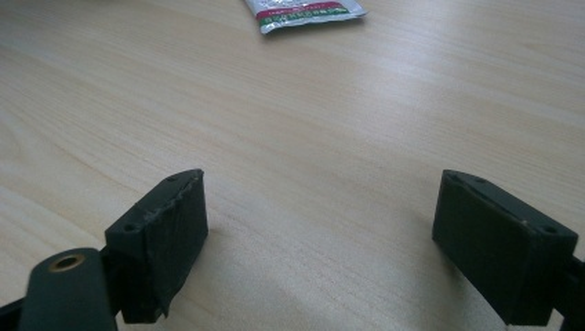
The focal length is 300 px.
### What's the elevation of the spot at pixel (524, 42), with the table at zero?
Its height is 0.0 cm.

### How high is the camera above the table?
The camera is at 9.6 cm.

